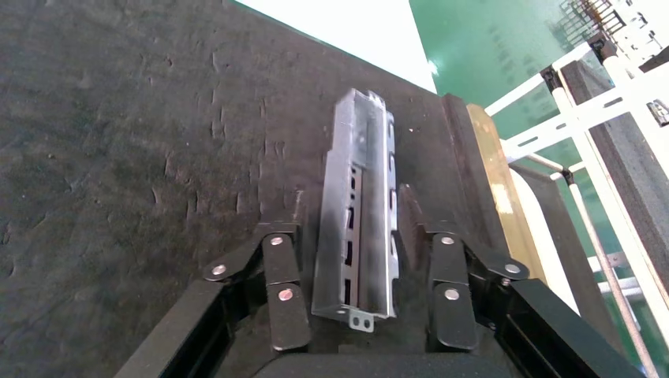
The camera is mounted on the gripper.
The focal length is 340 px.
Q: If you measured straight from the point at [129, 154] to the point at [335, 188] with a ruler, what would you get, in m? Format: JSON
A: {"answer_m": 0.095}
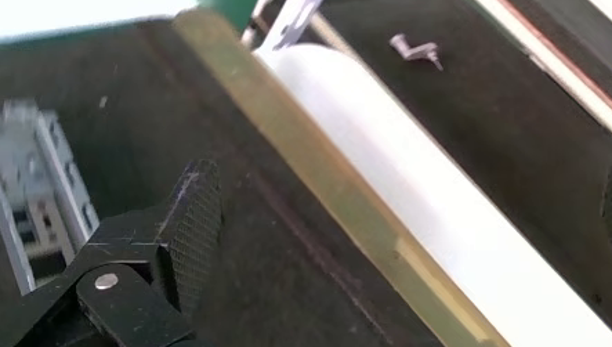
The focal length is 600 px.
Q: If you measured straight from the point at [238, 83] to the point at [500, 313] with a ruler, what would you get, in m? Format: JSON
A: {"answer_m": 0.255}
